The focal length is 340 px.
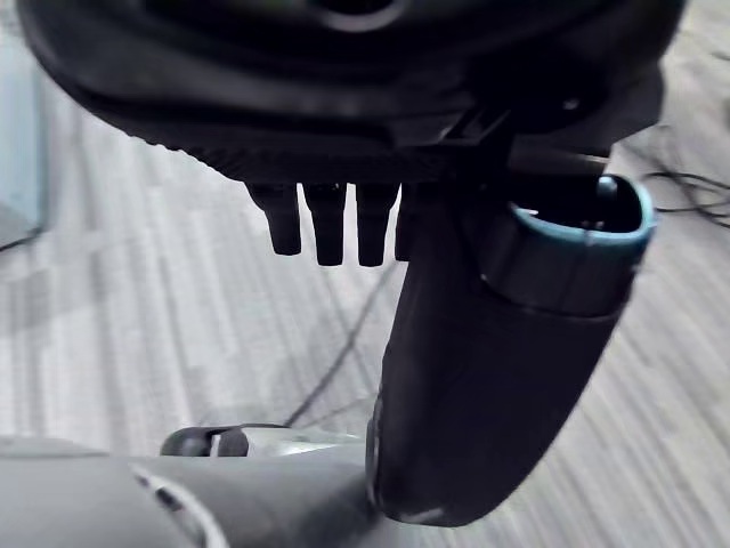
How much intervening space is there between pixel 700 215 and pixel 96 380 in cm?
116.8

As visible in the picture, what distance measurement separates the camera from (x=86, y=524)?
10.6 centimetres

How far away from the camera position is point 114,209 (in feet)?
2.451

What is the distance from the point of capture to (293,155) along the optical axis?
6.1cm

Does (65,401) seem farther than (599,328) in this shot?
Yes

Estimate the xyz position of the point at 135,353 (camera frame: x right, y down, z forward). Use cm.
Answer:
(-44.4, 11.7, 62.7)

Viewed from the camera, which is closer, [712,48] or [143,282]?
[143,282]

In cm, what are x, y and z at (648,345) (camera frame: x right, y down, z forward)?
(45.7, 9.6, 57.9)

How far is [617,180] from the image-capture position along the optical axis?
65mm

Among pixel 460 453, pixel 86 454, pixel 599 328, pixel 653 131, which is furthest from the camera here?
pixel 653 131

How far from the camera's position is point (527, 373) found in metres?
0.076

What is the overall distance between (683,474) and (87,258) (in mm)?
1130

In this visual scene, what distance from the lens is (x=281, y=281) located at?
670 millimetres

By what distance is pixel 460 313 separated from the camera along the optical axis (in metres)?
0.073

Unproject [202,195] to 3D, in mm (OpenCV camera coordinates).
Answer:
(-385, -203, 751)

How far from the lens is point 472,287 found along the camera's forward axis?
0.069m

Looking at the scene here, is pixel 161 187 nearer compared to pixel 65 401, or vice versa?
pixel 65 401

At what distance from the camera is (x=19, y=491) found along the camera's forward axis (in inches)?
4.23

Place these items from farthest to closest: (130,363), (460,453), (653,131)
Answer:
1. (653,131)
2. (130,363)
3. (460,453)

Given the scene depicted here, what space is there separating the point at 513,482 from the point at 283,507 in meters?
0.132

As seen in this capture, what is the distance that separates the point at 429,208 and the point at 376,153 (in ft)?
0.055

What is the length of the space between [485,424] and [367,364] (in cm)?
52.8

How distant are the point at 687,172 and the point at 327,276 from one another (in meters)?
0.760
